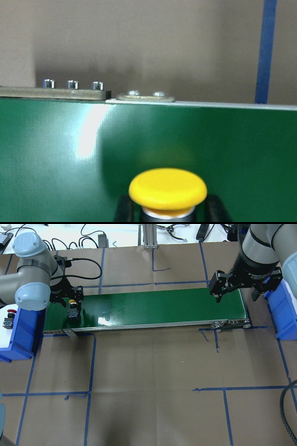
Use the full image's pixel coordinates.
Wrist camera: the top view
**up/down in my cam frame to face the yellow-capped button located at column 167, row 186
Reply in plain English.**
Nudge it up.

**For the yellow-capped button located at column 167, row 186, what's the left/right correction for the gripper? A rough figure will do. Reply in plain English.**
For the yellow-capped button located at column 167, row 186: 4 millimeters left.

